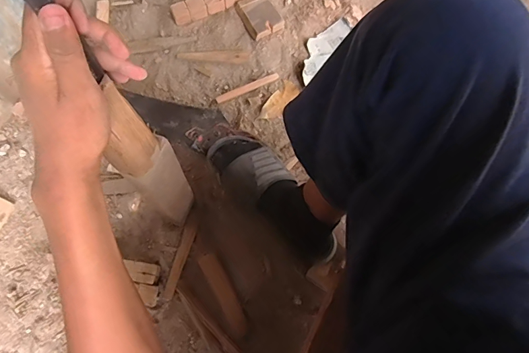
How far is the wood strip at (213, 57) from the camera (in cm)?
83.6
